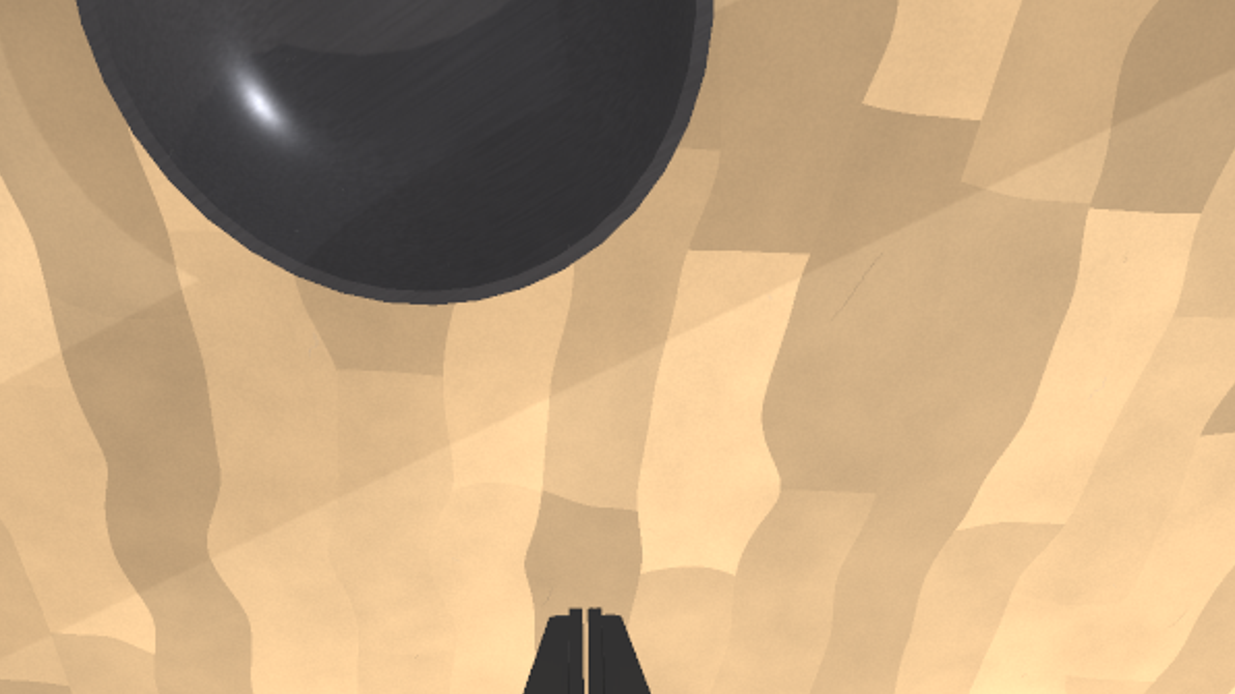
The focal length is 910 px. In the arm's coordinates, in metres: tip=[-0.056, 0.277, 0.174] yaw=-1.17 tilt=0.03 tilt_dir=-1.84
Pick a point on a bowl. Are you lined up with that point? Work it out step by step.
Bowl: at (407, 108)
Going straight down, the gripper lands at: (569, 271)
Error right in the picture ≈ -0.031 m
Error up in the picture ≈ 0.037 m
Picture right, in the arm's axes = (cos(yaw), sin(yaw)) = (cos(-1.17), sin(-1.17)) = (0.390, -0.921)
Picture up, in the arm's axes = (-sin(yaw), cos(yaw)) = (0.921, 0.390)
Move = error right · picture right + error up · picture up = -0.031 · (0.390, -0.921) + 0.037 · (0.921, 0.390) = (0.022, 0.043) m
Target = tip + move = (-0.056, 0.277) + (0.022, 0.043) = (-0.034, 0.320) m
Distance to move = √(0.022² + 0.043²) = 0.048 m
Lined up (within 0.02 m)? 0.048 ≥ 0.02, so no
